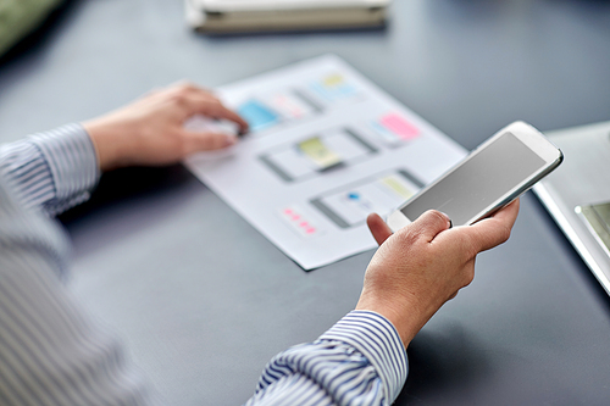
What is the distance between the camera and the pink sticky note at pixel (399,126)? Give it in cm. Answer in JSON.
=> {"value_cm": 93.5}
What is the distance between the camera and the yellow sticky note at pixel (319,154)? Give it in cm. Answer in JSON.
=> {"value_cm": 90.6}
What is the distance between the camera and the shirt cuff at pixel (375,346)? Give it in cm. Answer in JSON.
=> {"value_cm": 66.5}
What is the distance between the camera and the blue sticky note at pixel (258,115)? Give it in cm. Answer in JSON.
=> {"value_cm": 96.2}
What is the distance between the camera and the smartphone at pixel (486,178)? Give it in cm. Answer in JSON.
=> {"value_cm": 76.6}
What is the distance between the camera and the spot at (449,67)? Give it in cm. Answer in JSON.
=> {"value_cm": 103.6}
